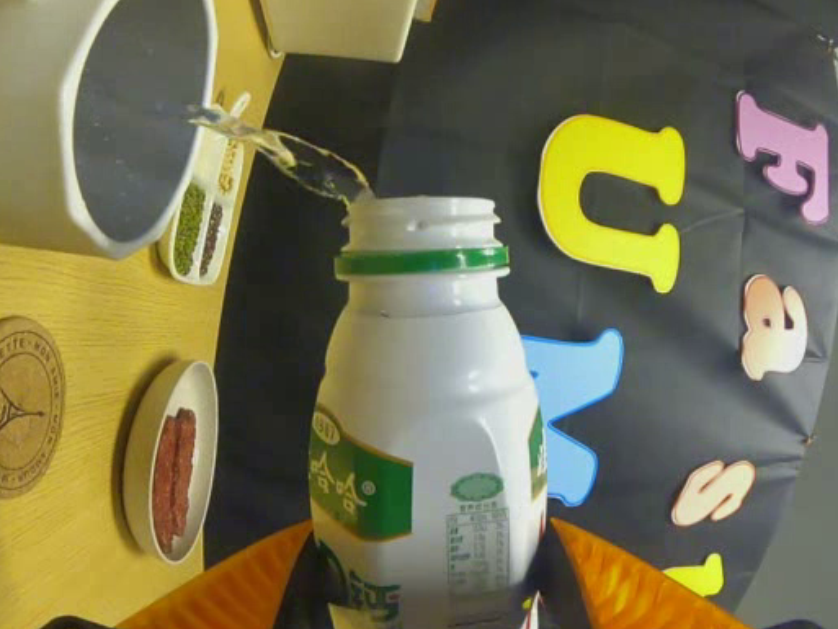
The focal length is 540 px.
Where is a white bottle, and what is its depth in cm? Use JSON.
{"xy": [425, 450], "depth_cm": 10.0}
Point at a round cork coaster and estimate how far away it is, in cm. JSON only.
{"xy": [5, 384], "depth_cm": 18.3}
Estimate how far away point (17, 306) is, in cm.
19.3
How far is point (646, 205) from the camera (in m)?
0.97
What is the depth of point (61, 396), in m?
0.25
